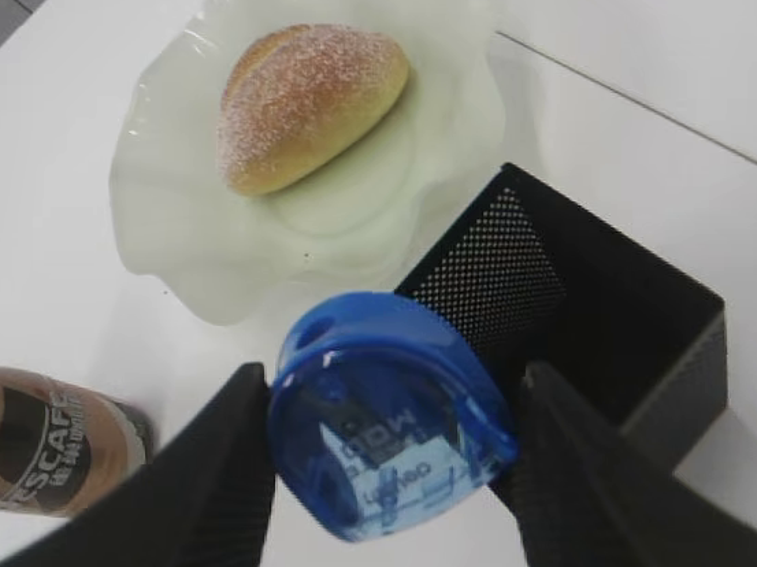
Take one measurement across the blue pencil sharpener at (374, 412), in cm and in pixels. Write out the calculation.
Actual span ~ 3.8 cm
Edges: (279, 474), (471, 350)
Apparent span = sqrt((471 - 279)**2 + (474 - 350)**2) = 229 px
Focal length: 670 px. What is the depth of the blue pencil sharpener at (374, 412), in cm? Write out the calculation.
Distance = focal length * actual span / apparent span = 670 * 3.8 / 229 = 11.1 cm
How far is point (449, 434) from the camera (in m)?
0.109
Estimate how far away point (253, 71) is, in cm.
33.4
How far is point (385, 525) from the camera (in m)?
0.114
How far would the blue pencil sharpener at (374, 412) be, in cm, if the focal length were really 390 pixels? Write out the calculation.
Distance = focal length * actual span / apparent span = 390 * 3.8 / 229 = 6.5 cm
